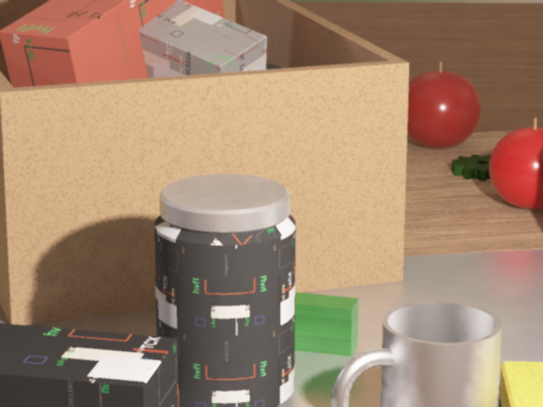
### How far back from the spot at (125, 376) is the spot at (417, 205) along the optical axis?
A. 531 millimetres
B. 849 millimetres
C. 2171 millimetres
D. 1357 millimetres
A.

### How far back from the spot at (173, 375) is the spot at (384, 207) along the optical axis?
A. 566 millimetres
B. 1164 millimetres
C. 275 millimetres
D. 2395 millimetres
C.

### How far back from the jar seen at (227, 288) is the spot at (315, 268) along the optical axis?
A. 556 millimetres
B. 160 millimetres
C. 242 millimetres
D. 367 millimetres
C.

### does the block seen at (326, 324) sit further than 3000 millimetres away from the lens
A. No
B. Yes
A.

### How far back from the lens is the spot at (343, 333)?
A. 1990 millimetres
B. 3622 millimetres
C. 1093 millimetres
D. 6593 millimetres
C.

